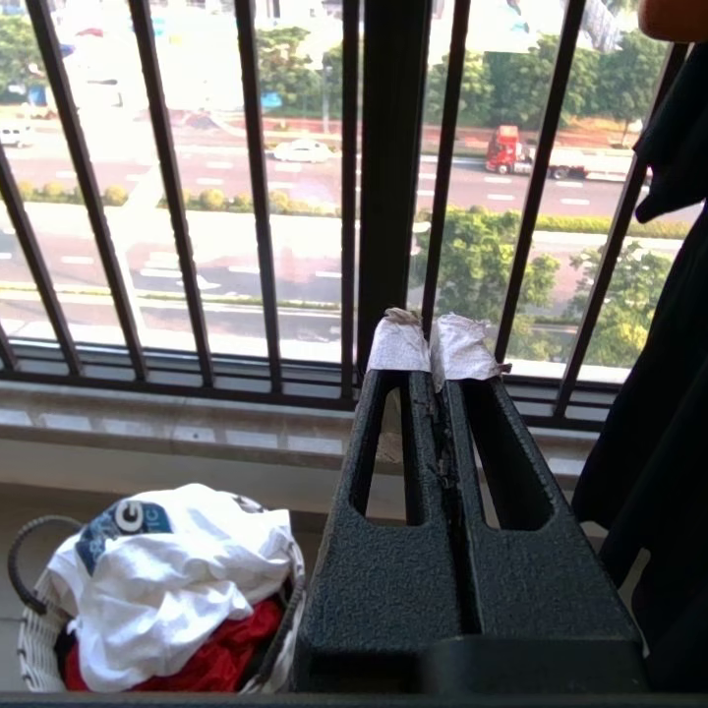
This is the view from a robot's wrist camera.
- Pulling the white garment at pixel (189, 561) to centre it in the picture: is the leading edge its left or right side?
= right
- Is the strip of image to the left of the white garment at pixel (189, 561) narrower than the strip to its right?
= yes
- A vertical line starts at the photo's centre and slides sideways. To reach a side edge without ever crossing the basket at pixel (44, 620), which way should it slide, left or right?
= right
